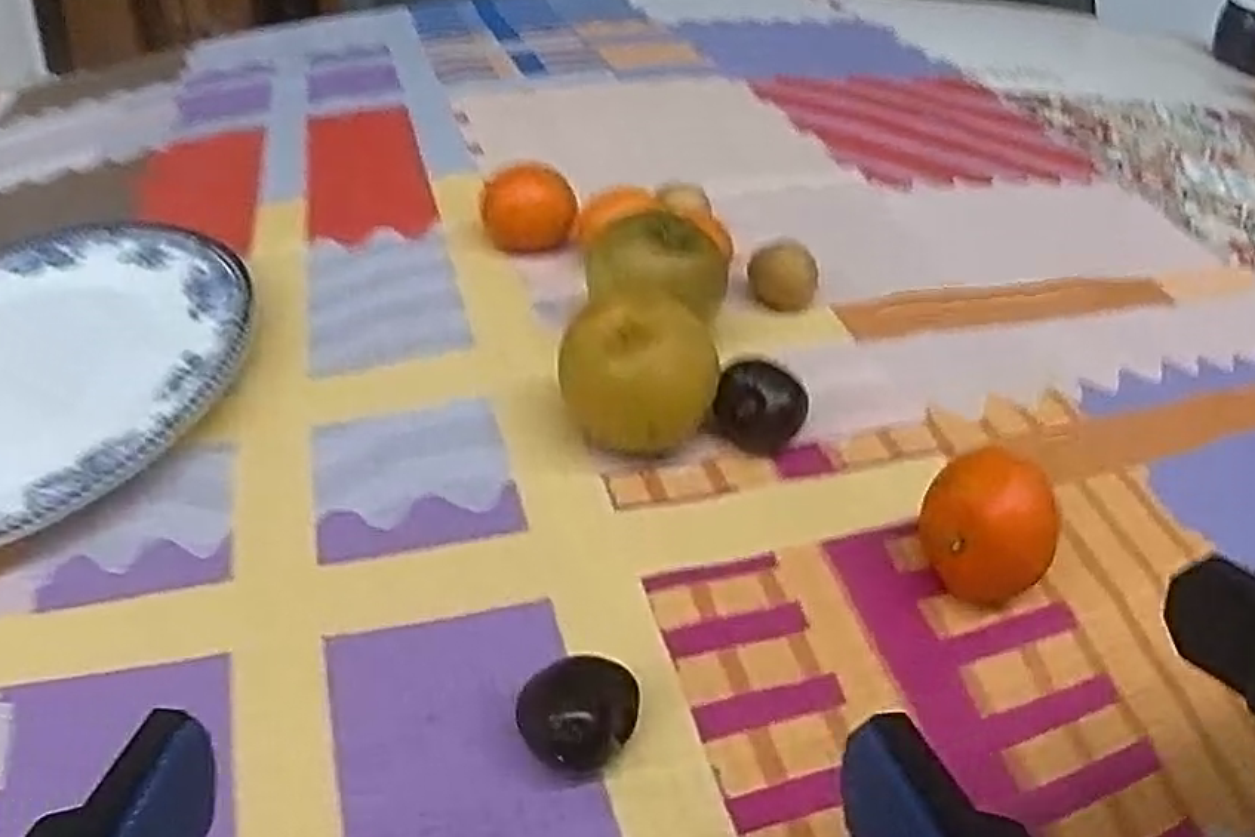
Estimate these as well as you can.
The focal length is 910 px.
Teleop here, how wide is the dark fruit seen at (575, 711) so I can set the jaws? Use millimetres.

That'd be about 27 millimetres.

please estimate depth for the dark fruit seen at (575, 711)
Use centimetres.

Its depth is about 19.2 centimetres.

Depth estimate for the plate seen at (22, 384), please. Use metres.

0.319 metres.

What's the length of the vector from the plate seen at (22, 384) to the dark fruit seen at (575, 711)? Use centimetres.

My estimate is 25.9 centimetres.

